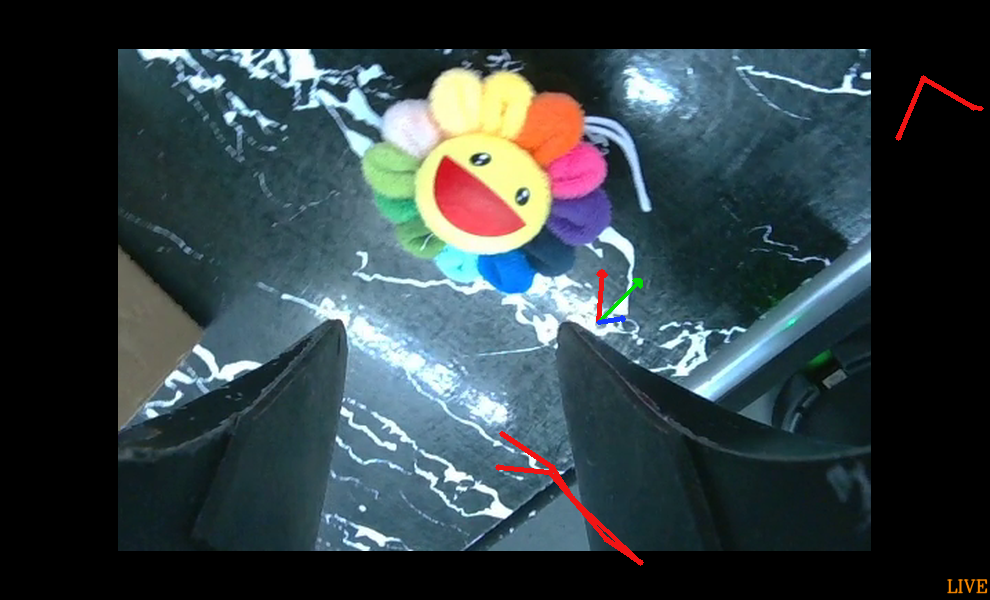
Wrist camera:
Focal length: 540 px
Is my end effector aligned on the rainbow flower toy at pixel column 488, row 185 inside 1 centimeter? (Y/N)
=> N
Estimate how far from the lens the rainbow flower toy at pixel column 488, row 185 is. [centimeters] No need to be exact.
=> ~15 centimeters
